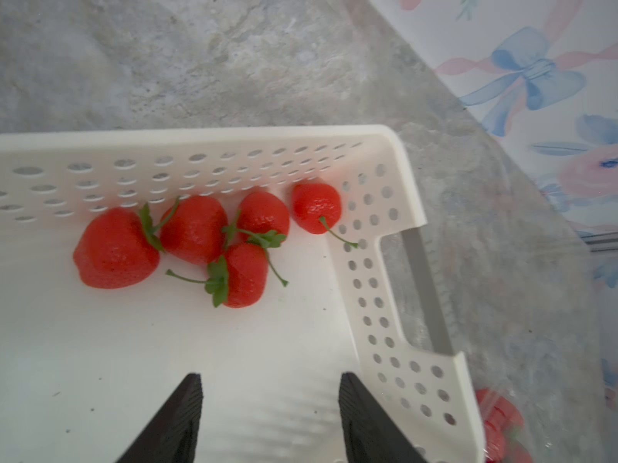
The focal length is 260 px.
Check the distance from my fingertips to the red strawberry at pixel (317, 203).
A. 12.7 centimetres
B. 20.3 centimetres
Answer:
A. 12.7 centimetres
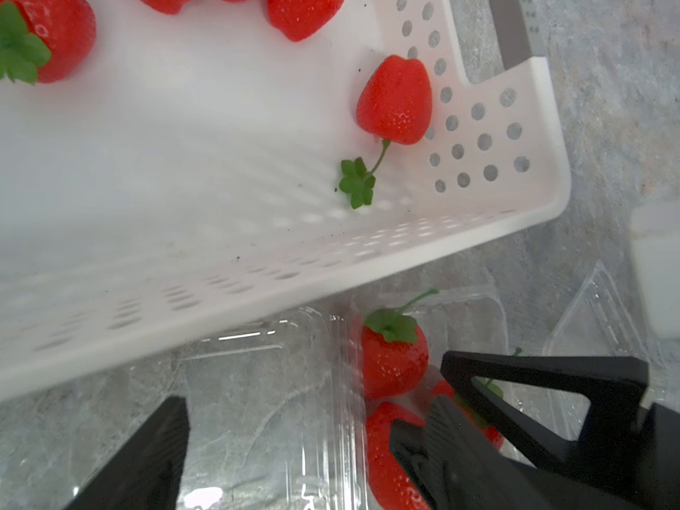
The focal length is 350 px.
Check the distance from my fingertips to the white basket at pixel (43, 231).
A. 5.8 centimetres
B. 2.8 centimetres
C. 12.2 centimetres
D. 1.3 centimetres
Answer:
C. 12.2 centimetres
